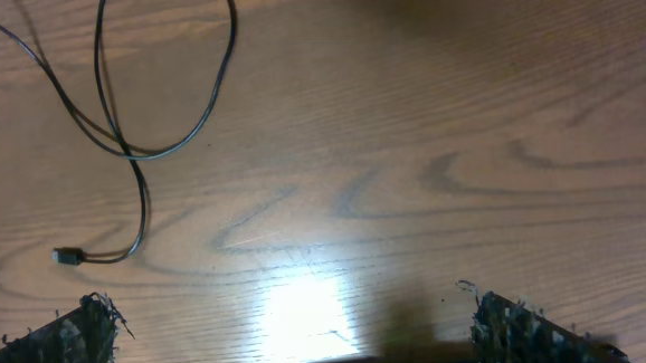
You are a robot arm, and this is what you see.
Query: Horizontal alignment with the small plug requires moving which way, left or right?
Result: left
